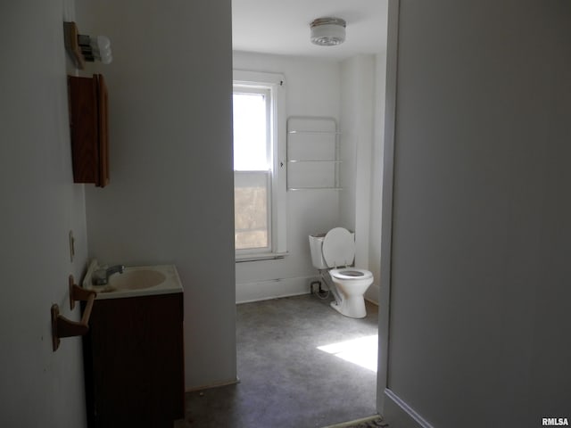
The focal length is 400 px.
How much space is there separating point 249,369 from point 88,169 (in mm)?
1762

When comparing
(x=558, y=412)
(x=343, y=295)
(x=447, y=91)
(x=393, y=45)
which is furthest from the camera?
(x=343, y=295)

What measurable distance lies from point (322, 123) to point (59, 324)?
11.9 ft

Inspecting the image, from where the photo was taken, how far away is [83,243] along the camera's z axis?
204 centimetres

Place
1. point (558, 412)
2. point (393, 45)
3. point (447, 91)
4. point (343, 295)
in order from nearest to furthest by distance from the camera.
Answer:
point (558, 412)
point (447, 91)
point (393, 45)
point (343, 295)

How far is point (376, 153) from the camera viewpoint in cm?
411

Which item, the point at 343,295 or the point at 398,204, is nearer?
the point at 398,204

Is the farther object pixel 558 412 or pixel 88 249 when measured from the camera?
pixel 88 249

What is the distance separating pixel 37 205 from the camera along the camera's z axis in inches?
41.6

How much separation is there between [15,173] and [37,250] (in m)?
0.25

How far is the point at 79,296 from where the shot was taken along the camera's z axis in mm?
1502

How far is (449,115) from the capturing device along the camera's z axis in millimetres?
1723

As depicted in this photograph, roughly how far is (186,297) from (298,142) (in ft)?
7.62

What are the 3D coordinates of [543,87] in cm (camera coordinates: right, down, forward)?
(86, -42, 133)

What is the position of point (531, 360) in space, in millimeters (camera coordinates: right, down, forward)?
(866, 517, 1403)

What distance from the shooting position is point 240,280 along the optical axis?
4.14m

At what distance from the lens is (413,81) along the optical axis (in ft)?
6.33

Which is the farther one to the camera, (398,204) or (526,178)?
(398,204)

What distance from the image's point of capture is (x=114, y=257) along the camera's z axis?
2.28m

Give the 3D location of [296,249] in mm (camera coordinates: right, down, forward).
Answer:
(122, 387, 4371)

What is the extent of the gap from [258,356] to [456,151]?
207 cm

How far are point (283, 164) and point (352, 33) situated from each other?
1.43m

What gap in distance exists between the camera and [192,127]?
2357 mm
